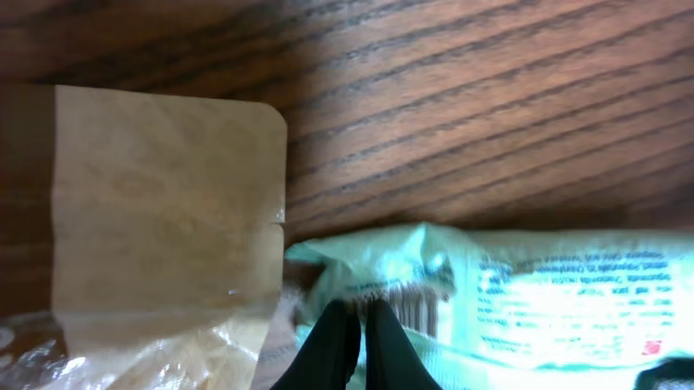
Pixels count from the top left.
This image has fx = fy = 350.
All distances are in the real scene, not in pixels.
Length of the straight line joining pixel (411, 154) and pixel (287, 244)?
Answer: Measured point to point, pixel (411, 154) and pixel (287, 244) are 0.040 m apart.
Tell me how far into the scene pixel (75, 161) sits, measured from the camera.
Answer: The estimated depth of pixel (75, 161) from the camera is 0.070 m.
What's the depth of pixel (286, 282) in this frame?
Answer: The distance between the camera and pixel (286, 282) comes out to 0.097 m.
